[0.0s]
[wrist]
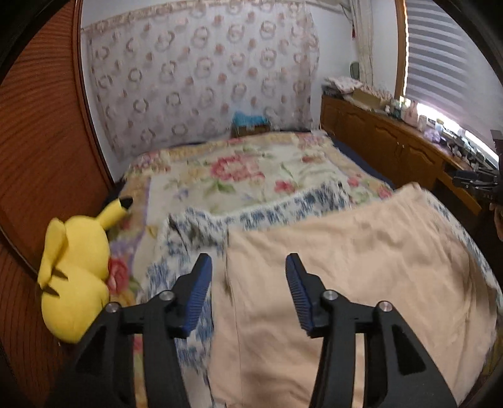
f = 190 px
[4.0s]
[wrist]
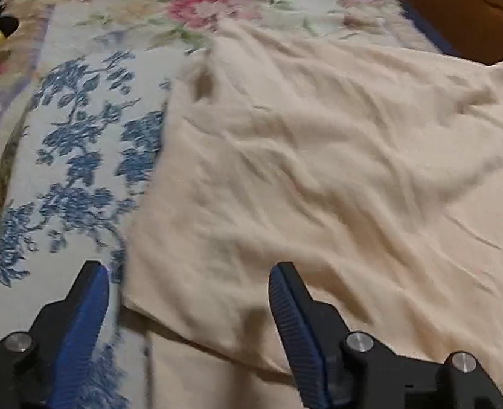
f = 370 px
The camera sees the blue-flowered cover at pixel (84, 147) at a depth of 7.3 inches.
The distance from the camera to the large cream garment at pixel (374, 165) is 6.9 inches.
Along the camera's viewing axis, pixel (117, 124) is 7.8 inches out.
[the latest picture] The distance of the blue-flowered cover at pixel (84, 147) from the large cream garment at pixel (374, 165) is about 6.0 inches.
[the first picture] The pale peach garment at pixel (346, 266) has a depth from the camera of 8.9 inches.
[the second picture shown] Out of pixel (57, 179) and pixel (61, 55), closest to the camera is pixel (57, 179).
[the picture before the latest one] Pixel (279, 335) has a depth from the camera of 6.1 inches.
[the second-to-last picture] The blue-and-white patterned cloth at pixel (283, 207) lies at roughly 28.1 inches from the camera.
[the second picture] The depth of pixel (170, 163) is 6.3 inches.
